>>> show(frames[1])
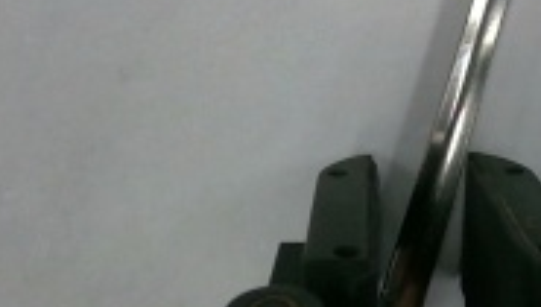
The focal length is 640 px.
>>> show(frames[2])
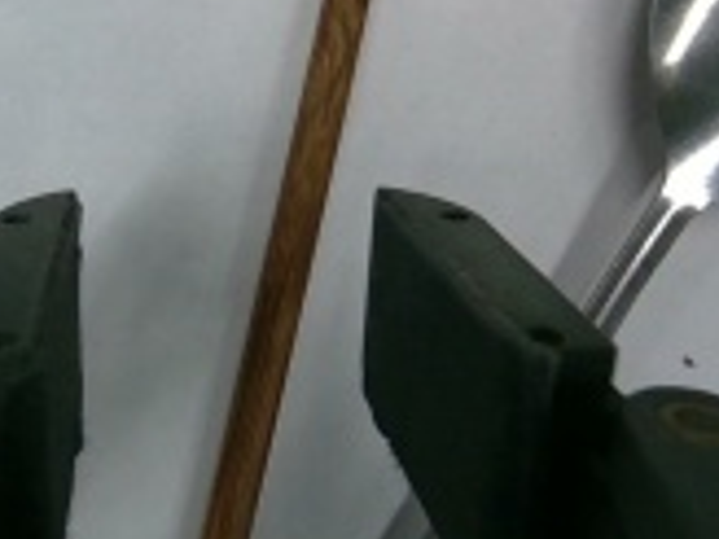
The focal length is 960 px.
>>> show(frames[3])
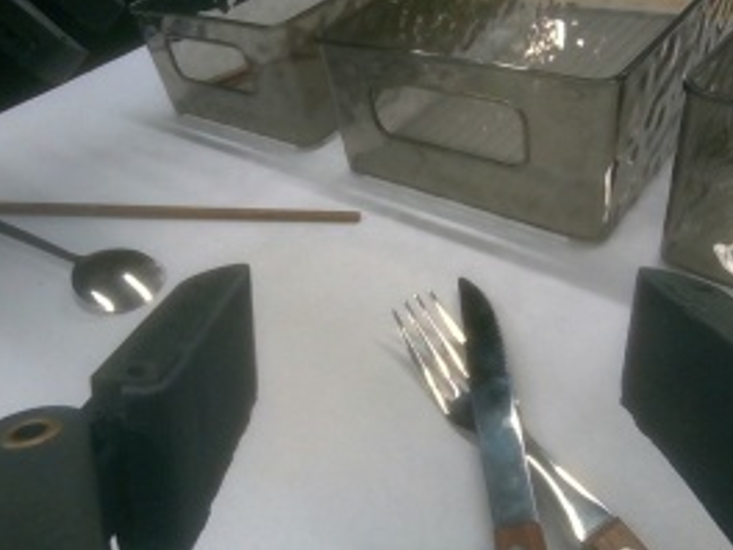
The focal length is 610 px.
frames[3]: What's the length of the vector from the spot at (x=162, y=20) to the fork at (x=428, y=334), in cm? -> Around 27.9 cm
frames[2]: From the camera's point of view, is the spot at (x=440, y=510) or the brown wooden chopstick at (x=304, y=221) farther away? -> The brown wooden chopstick at (x=304, y=221)
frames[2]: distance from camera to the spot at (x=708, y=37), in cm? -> Around 13.8 cm
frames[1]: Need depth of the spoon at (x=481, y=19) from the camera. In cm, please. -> Around 9.9 cm
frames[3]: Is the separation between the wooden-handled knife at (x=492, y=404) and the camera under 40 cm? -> Yep
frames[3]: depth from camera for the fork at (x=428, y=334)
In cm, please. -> Around 24.0 cm
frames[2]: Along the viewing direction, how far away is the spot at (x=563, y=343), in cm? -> Around 7.8 cm
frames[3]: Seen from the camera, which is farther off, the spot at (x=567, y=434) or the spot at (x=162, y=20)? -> The spot at (x=162, y=20)
